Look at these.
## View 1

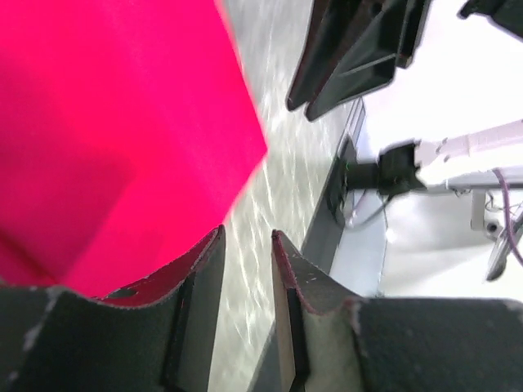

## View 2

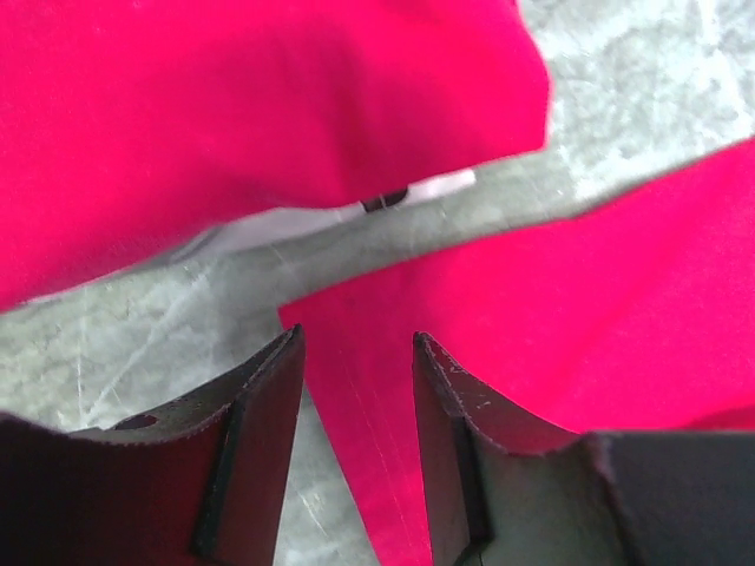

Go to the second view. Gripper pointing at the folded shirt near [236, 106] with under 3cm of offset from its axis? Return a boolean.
False

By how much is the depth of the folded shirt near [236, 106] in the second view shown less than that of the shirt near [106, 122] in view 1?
8.1cm.

